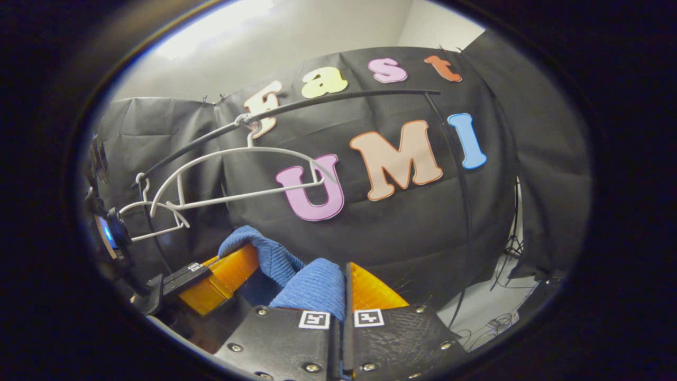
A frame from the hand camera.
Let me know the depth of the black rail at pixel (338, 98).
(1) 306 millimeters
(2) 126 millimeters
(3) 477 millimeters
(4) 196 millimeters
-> (1) 306 millimeters
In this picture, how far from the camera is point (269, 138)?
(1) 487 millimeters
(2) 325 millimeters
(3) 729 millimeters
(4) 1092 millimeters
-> (3) 729 millimeters
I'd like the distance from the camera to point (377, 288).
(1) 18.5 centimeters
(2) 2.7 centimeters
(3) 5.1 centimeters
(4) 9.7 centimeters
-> (4) 9.7 centimeters
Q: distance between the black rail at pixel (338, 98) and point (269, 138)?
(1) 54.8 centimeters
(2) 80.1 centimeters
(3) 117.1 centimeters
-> (1) 54.8 centimeters
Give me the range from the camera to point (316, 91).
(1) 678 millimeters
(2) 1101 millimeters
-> (1) 678 millimeters
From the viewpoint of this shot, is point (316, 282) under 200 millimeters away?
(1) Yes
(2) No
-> (1) Yes
